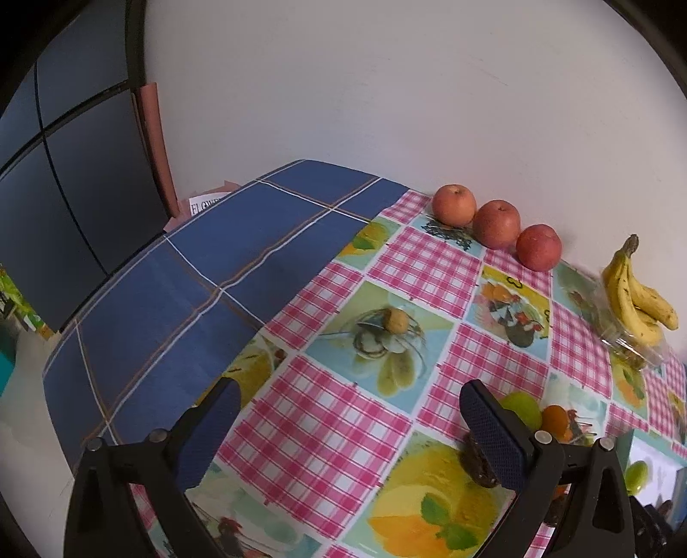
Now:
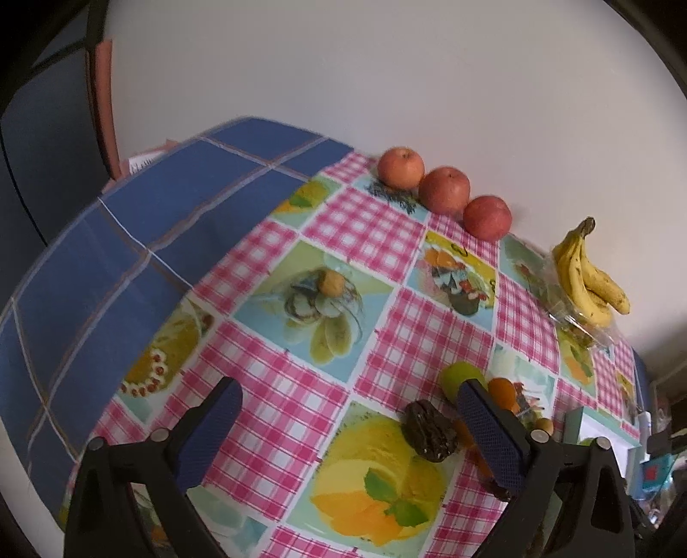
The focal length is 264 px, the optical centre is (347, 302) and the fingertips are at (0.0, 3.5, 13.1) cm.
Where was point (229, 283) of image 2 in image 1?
[299, 321]
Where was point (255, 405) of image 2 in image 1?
[323, 433]
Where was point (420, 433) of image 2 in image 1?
[476, 459]
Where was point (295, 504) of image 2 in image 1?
[352, 525]
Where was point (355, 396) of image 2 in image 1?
[418, 426]
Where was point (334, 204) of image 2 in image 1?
[394, 245]
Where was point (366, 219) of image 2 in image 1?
[426, 258]
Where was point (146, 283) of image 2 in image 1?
[217, 319]
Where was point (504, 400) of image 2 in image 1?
[555, 427]
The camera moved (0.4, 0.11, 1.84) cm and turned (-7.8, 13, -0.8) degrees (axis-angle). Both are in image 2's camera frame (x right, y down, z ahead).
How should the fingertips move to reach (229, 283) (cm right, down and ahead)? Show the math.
Same point in image 1: (299, 321)
Lens distortion: small
Without the rotation = (299, 321) rotated by (7.8, -13, 0.8) degrees = (233, 284)
Disparity in x = 233 − 229 = 4 px, too small to triangulate
Depth by eye ≈ 23.0 cm
Right of the camera ≈ -11.1 cm
Down from the camera ≈ -1.8 cm
Offset = (right, down, depth) − fingertips = (-11.1, -1.8, 23.0) − (0.0, 3.5, 13.1) = (-11.1, -5.3, 9.9) cm
Between the fingers? no
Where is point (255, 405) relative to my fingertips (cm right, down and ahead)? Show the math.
Same point in image 1: (323, 433)
Lens distortion: too large to triangulate
Depth by eye ≈ 18.1 cm
Right of the camera ≈ -7.0 cm
Down from the camera ≈ 7.9 cm
Offset = (right, down, depth) − fingertips = (-7.0, 7.9, 18.1) − (0.0, 3.5, 13.1) = (-7.0, 4.4, 5.0) cm
Between the fingers? no
